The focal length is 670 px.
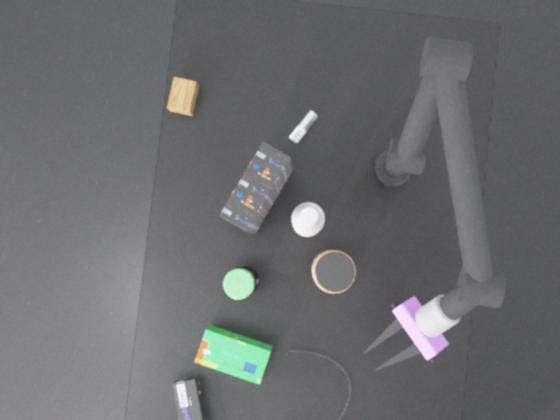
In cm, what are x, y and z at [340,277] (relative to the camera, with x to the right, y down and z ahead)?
(10.9, 12.1, 119.3)

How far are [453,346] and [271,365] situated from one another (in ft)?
1.198

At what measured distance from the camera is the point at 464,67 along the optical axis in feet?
2.927

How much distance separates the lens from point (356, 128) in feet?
4.453

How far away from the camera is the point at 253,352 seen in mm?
1267

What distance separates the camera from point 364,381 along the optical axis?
1328 millimetres

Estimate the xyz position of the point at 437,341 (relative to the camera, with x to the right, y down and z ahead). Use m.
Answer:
(0.260, 0.218, 1.100)

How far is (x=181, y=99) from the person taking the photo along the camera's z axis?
52.58 inches

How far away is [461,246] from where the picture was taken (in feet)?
3.288

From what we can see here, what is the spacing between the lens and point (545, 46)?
222.6 cm

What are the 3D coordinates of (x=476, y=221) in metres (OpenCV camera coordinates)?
(0.288, 0.017, 0.973)

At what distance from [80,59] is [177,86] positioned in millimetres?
1075

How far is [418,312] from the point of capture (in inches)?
43.20

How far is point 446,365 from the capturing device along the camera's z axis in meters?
1.325

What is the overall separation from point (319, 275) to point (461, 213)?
314 millimetres

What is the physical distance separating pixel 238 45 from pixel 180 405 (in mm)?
726

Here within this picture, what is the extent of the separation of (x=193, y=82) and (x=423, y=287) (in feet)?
2.012

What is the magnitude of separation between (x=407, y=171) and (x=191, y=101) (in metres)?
0.461
